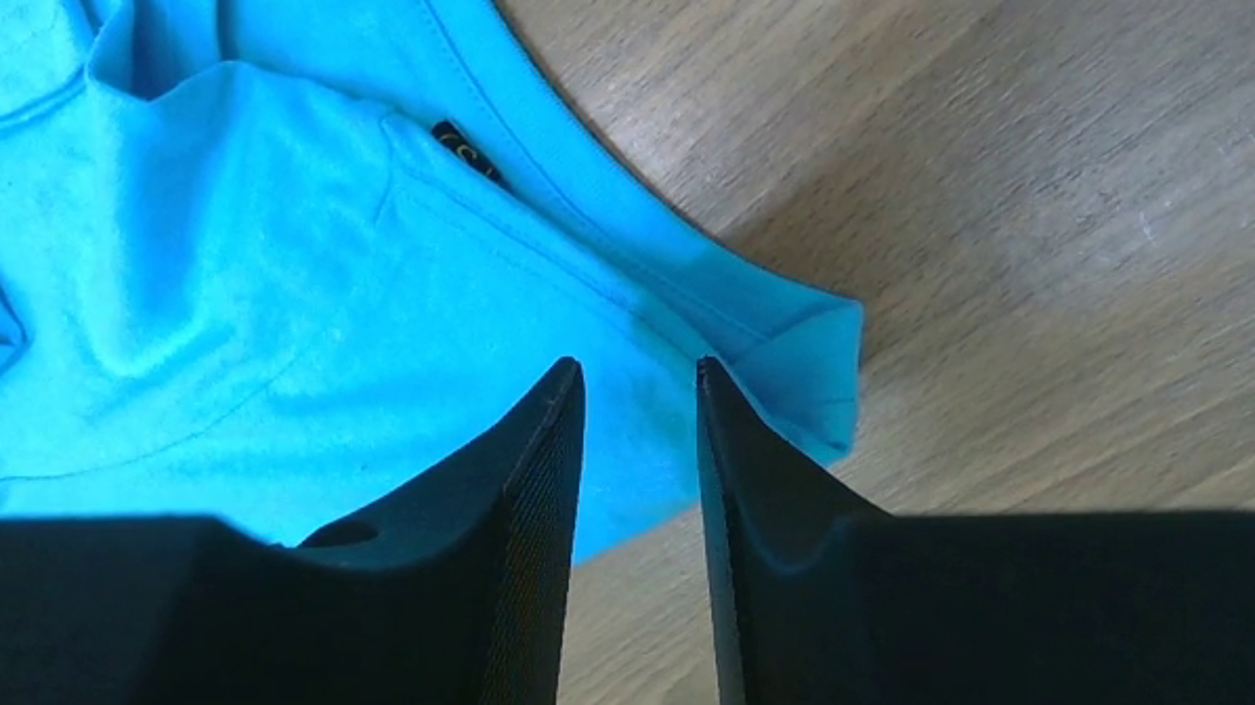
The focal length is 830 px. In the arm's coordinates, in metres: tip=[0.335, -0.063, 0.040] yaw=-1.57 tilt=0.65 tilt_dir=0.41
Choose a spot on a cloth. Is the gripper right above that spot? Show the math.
Cloth: at (265, 301)
Where the gripper would land: (672, 334)
Offset right in the picture ≈ -0.097 m
Offset up in the picture ≈ 0.001 m
Picture right, in the arm's axes = (cos(yaw), sin(yaw)) = (cos(-1.57), sin(-1.57)) = (0.001, -1.000)
Picture up, in the arm's axes = (-sin(yaw), cos(yaw)) = (1.000, 0.001)
Move = offset right · picture right + offset up · picture up = -0.097 · (0.001, -1.000) + 0.001 · (1.000, 0.001) = (0.001, 0.097) m
Goal = tip + move = (0.335, -0.063) + (0.001, 0.097) = (0.336, 0.034) m
Distance to move = √(0.001² + 0.097²) = 0.097 m
Lined up (within 0.02 m)? 0.097 ≥ 0.02, so no
